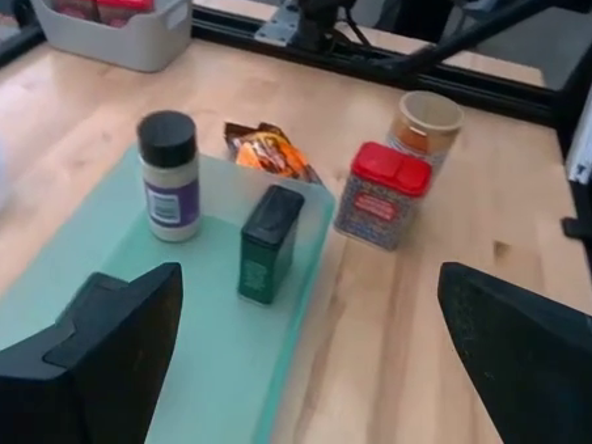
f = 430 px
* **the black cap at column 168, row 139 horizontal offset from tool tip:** 8.4cm left.
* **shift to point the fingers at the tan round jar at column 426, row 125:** 12.1cm right / 0.3cm up.
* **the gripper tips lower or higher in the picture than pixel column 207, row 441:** Higher.
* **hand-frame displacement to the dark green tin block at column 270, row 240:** 0.9cm left / 6.3cm down / 17.4cm forward.
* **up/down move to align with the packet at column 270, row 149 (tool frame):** 3.9cm down.
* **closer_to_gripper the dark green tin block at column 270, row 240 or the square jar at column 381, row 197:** The dark green tin block.
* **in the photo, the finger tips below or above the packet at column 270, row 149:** Below.
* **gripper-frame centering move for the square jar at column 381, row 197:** 8.6cm right / 5.7cm down.
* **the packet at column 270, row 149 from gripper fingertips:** 36.2cm.
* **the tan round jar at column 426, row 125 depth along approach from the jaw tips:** 26.2cm.
